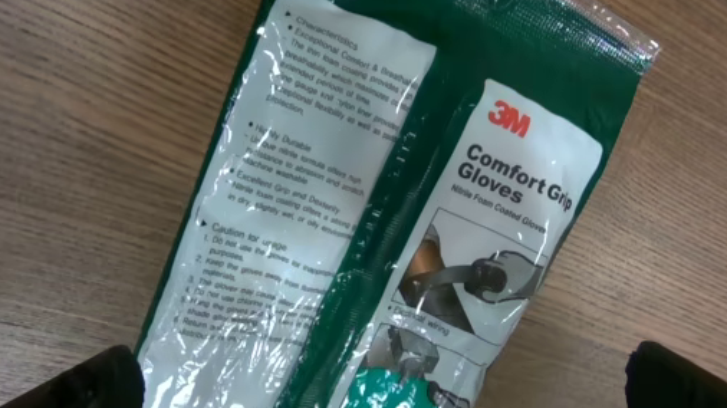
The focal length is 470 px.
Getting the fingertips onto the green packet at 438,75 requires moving 1.8cm right, 4.4cm up and 8.4cm forward.
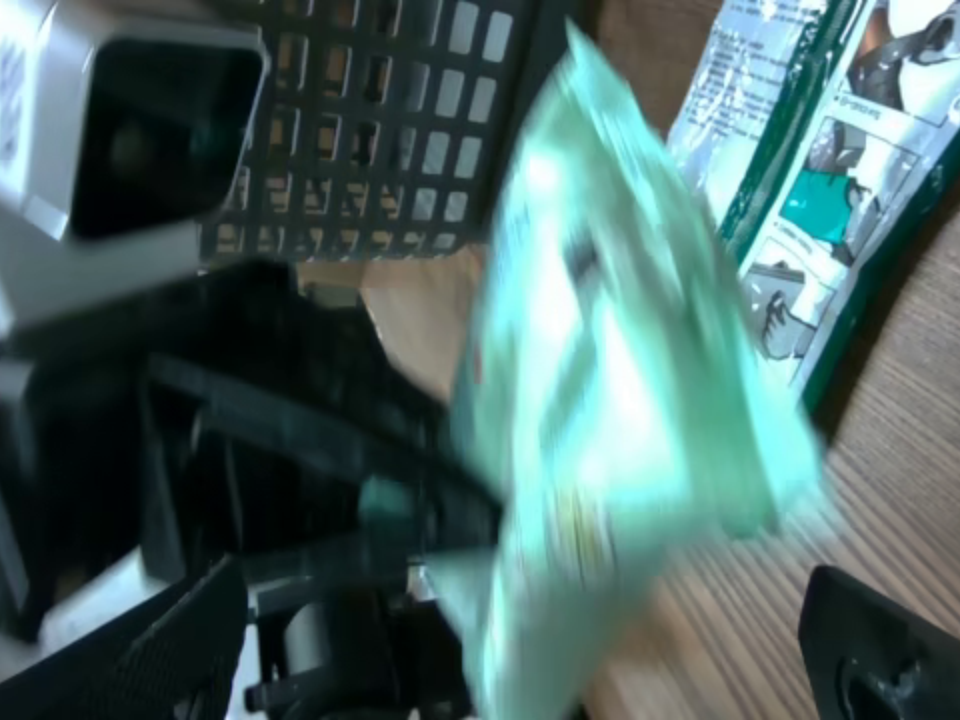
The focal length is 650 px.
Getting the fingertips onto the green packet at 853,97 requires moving 11.2cm right, 6.1cm up and 16.7cm forward.
